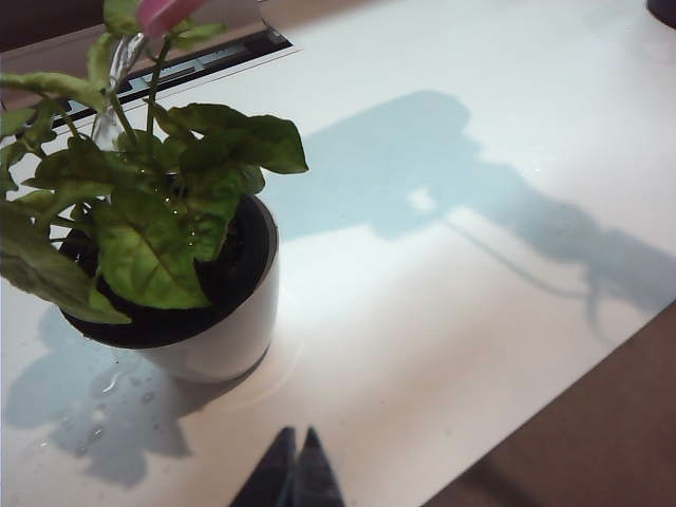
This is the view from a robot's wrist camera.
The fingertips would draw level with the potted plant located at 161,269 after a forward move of 11 cm.
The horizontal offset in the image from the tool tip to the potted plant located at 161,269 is 7 cm to the left.
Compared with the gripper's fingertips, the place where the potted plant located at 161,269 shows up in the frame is higher.
